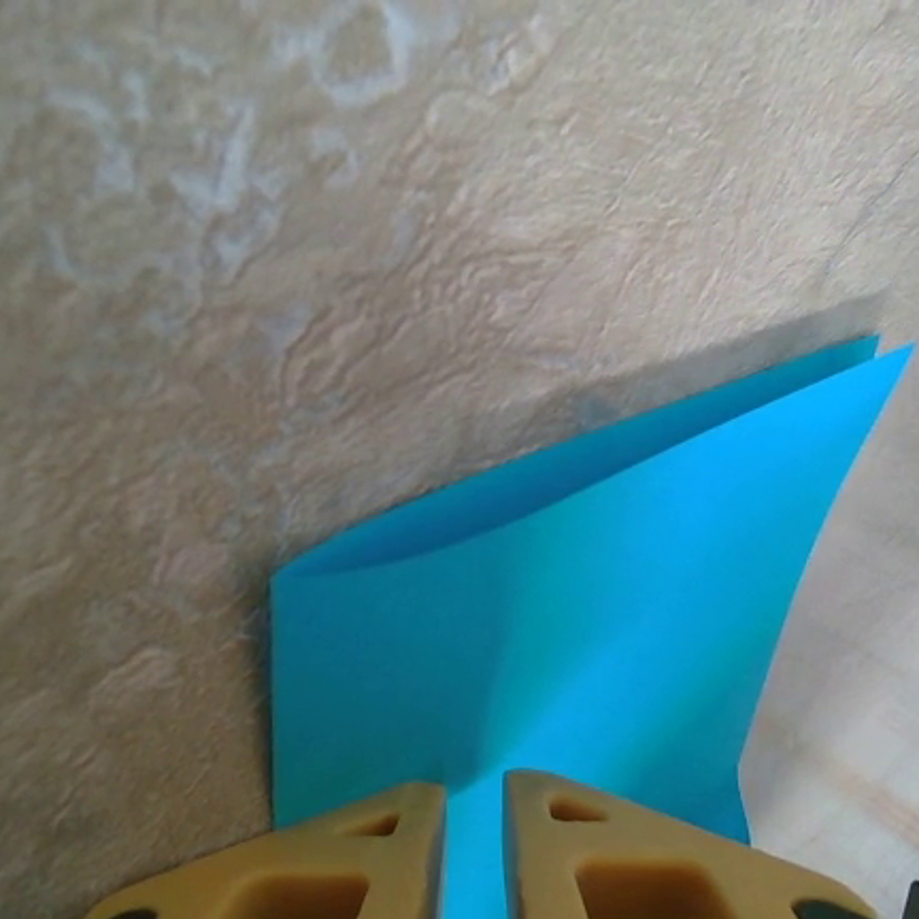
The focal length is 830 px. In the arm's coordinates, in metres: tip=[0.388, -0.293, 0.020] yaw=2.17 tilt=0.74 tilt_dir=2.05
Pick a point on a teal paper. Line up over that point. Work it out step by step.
Teal paper: at (573, 611)
Where the gripper would land: (457, 801)
Error right in the image ≈ 0.016 m
Error up in the image ≈ 0.020 m
Image right, in the arm's axes = (cos(yaw), sin(yaw)) = (cos(2.17), sin(2.17)) = (-0.564, 0.826)
Image up, in the arm's axes = (-sin(yaw), cos(yaw)) = (-0.826, -0.564)
Move = error right × image right + error up × image up = 0.016 × (-0.564, 0.826) + 0.020 × (-0.826, -0.564) = (-0.026, 0.002) m
Goal = tip + move = (0.388, -0.293) + (-0.026, 0.002) = (0.362, -0.291) m
Length of the move = √((-0.026)² + 0.002²) = 0.026 m
Already lined up (within 0.02 m)? 0.026 ≥ 0.02, so no
